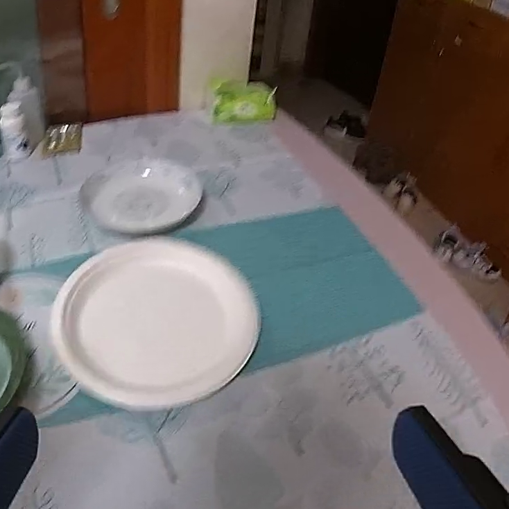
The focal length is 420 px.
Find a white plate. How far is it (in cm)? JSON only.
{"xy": [157, 322], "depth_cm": 46.2}
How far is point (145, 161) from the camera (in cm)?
64.1
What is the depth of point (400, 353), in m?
0.45
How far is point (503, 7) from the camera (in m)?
1.22
